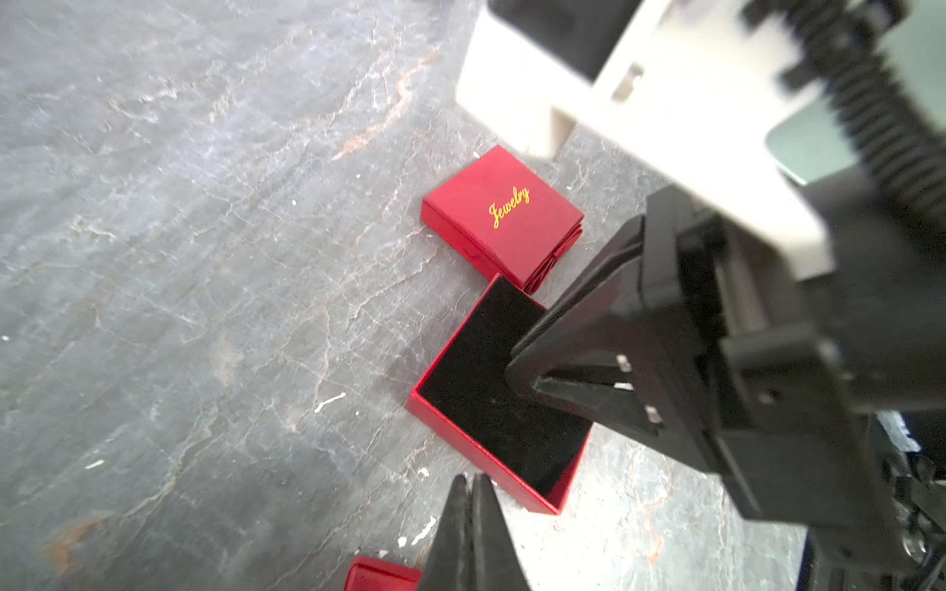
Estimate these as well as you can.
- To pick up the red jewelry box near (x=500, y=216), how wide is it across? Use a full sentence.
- The red jewelry box near (x=500, y=216) measures 3.5 inches across.
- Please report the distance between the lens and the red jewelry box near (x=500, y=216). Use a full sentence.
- The estimated depth of the red jewelry box near (x=500, y=216) from the camera is 8.8 inches.
